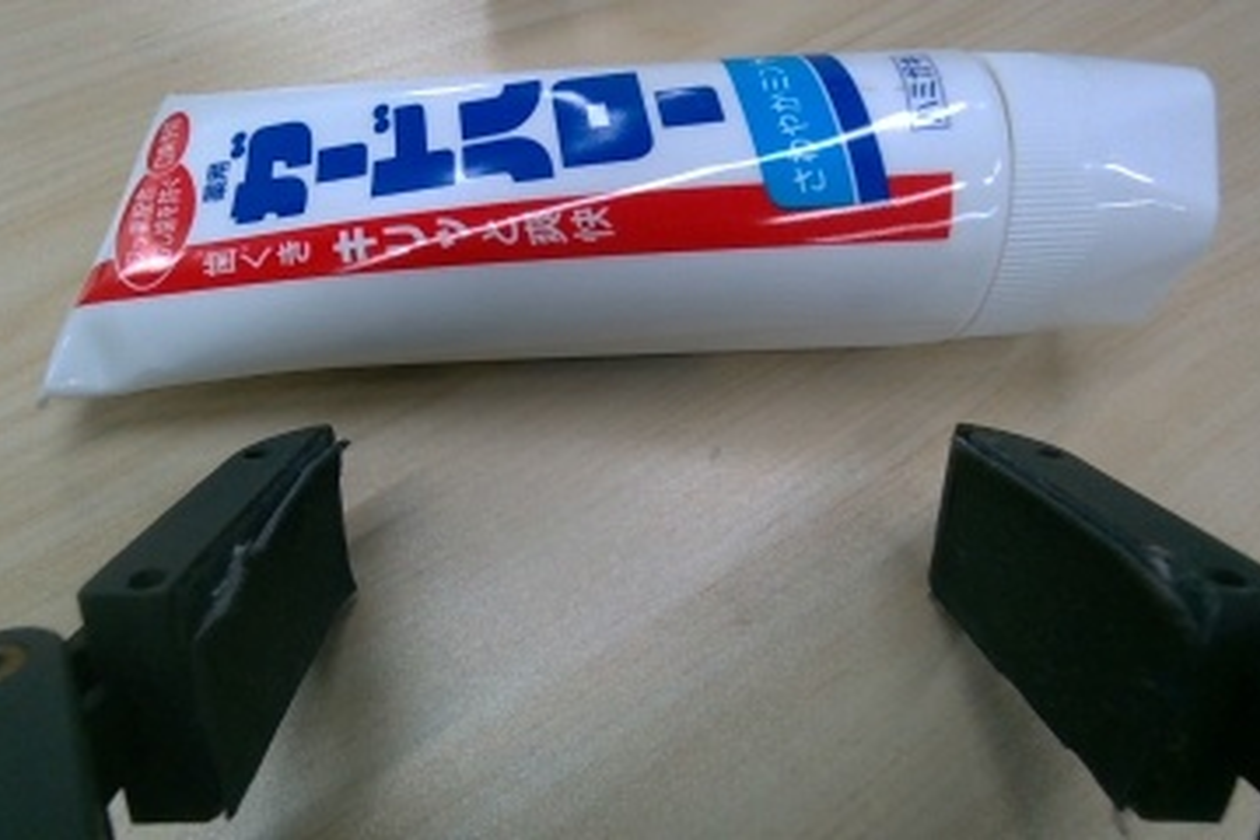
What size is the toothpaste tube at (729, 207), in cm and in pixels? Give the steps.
Actual span ≈ 15.2 cm
Endpoints: (104, 247), (1215, 176)
Apparent span = √((1215 - 104)² + (247 - 176)²) = 1113 px
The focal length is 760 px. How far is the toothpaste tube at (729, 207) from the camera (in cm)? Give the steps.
Depth = focal length · actual span / apparent span = 760 · 15.2 / 1113 = 10.4 cm
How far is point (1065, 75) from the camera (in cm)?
9.9
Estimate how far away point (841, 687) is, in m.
0.099
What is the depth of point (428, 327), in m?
0.102
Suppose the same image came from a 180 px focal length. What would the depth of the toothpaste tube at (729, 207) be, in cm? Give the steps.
Depth = focal length · actual span / apparent span = 180 · 15.2 / 1113 = 2.5 cm
